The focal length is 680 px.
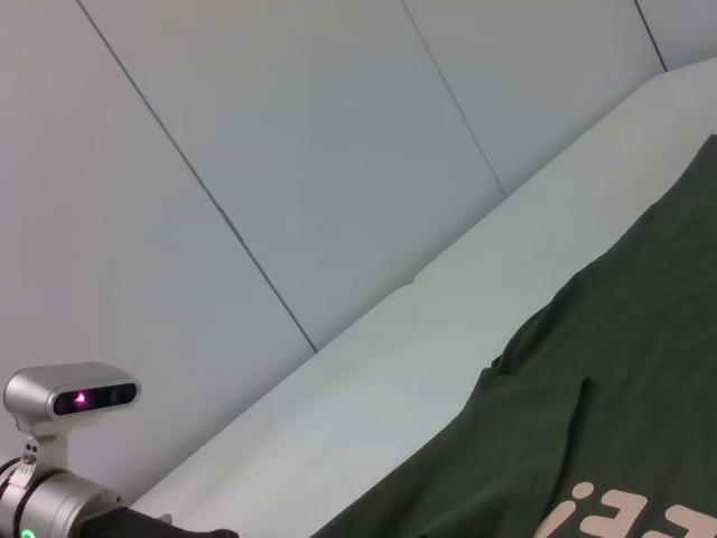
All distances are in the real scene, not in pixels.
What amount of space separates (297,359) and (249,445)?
171 mm

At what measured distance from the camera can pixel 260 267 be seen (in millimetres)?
894

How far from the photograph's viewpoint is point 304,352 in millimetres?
926

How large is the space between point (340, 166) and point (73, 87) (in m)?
0.34

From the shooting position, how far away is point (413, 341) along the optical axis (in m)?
0.77

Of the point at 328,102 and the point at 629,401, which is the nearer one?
the point at 629,401

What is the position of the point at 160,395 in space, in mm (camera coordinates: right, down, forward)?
(-253, 153, 848)

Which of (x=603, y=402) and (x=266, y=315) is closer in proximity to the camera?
(x=603, y=402)

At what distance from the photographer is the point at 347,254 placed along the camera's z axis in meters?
0.95

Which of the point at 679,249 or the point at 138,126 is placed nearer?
the point at 679,249

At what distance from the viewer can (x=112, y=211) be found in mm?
808

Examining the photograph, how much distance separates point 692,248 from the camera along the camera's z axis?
59.3cm

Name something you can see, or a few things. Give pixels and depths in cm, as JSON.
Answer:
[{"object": "shirt", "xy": [627, 426], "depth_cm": 44.2}, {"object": "table", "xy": [437, 336], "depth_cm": 74.1}]

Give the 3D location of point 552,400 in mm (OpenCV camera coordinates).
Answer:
(139, 95, 503)

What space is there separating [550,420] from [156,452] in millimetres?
547

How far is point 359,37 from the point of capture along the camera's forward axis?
36.59 inches

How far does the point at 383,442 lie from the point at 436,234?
0.46 meters

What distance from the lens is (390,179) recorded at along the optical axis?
96.8cm
